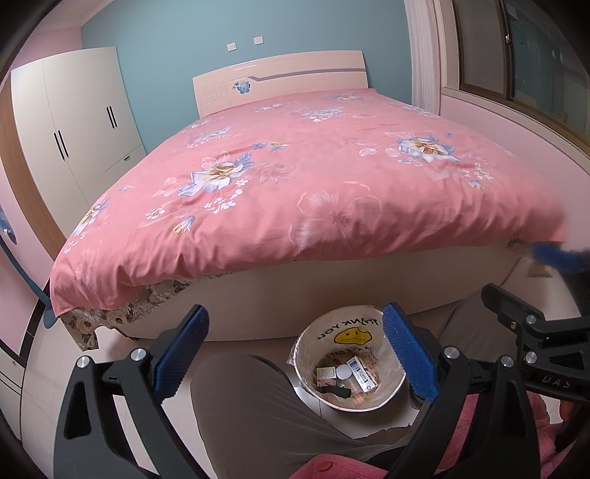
I'm checking: the pink floral quilt at 313,177 further than 100 cm from the camera? No
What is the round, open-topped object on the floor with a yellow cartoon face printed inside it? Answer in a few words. A trash bin
i need the depth for the surface at 280,55
[centimetres] Number only. 163.9
How far away from the viewer does the surface at 379,184 sit? [centimetres] Number only. 36.4
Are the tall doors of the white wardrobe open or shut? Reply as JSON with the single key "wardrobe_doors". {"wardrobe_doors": "shut"}
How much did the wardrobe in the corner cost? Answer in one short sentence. The photo can't show what the wardrobe cost.
is the surface at 151,115 behind the surface at 163,76 depth-wise Yes
